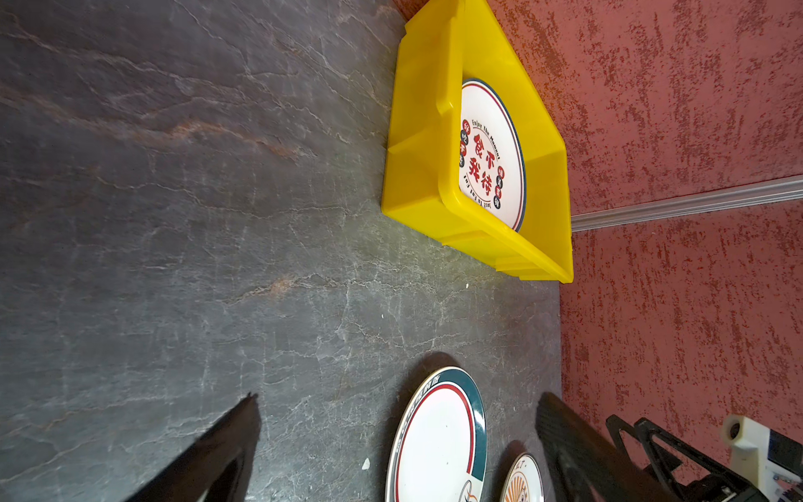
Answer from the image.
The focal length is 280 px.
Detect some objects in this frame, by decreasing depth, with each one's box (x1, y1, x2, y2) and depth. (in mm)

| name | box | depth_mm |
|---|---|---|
| white plate | [458, 79, 527, 232] | 404 |
| white plate | [385, 367, 487, 502] | 318 |
| yellow plastic bin | [382, 0, 573, 283] | 248 |

